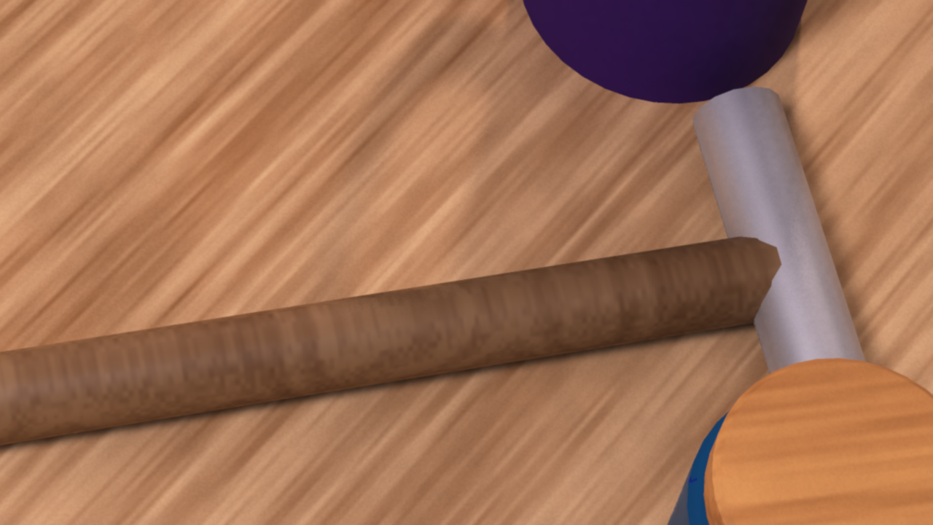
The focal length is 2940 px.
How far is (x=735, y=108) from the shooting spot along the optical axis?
2.795 feet

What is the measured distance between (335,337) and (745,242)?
0.122 metres

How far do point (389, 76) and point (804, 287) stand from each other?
143 mm

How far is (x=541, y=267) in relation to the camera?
827mm

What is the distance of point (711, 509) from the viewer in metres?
0.696

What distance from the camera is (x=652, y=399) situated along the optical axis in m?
0.833

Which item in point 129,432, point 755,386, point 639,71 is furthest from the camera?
point 639,71

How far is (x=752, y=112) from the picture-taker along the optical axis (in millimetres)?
851

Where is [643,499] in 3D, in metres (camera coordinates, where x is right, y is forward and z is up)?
(0.049, 0.817, -0.066)

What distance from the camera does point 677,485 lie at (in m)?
0.821

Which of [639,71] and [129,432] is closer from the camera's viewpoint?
[129,432]

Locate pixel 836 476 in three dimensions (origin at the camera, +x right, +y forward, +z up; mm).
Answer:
(88, 695, -51)

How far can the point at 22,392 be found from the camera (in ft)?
2.579

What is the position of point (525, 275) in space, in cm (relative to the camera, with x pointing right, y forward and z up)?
(1.6, 82.1, -0.4)

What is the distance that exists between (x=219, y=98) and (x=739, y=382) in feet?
0.570

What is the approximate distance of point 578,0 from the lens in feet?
2.805

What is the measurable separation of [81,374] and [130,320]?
4.1 centimetres

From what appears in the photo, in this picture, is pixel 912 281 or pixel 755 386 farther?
pixel 912 281

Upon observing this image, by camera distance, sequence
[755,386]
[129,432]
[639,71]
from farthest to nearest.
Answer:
[639,71], [129,432], [755,386]

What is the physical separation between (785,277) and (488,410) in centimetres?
9.2

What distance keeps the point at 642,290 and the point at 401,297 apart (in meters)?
0.068

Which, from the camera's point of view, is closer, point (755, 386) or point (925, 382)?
point (755, 386)

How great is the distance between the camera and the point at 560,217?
0.858m
